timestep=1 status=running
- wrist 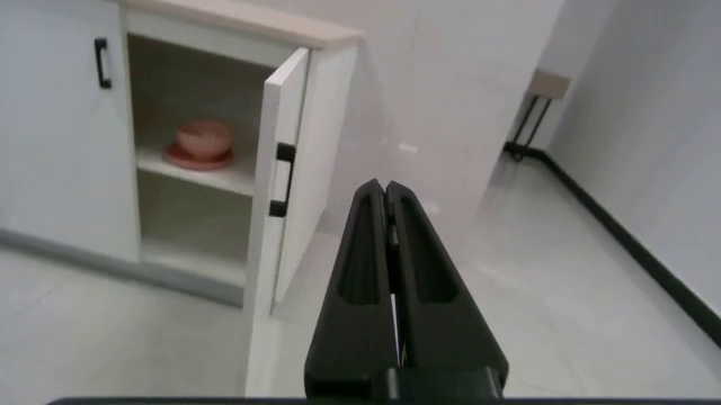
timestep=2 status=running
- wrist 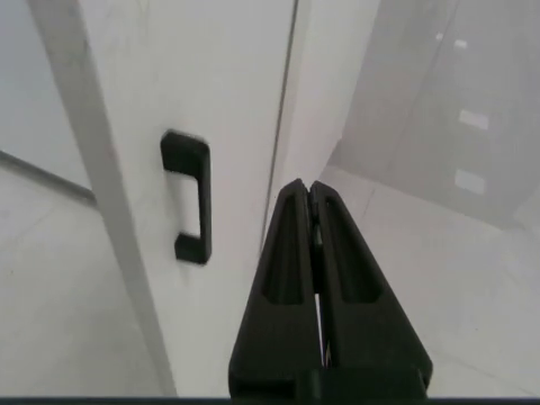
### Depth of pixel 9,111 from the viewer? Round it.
Somewhere near 0.9 m.

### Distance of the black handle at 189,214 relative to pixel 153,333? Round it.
~0.1 m

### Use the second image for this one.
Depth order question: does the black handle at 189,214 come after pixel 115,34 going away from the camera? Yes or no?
yes

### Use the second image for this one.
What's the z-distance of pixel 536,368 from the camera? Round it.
The camera is 0.8 m from pixel 536,368.

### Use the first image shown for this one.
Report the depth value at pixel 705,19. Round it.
It's 1.7 m away.

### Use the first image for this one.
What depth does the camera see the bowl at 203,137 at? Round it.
The depth is 0.9 m.

